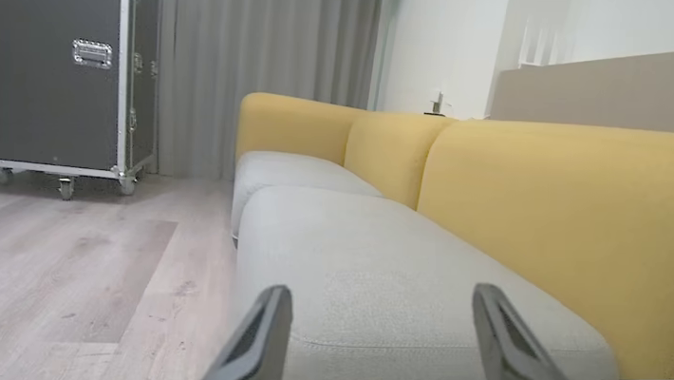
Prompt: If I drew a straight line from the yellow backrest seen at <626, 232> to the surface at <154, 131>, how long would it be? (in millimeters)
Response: 2971 mm

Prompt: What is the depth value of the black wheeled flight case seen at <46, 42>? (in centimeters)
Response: 224.4 cm

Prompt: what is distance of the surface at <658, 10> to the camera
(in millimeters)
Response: 1458 mm

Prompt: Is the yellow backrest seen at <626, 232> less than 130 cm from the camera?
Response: Yes

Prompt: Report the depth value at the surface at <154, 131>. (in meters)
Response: 3.172 m

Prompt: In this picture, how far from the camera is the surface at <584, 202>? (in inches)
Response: 33.8 in

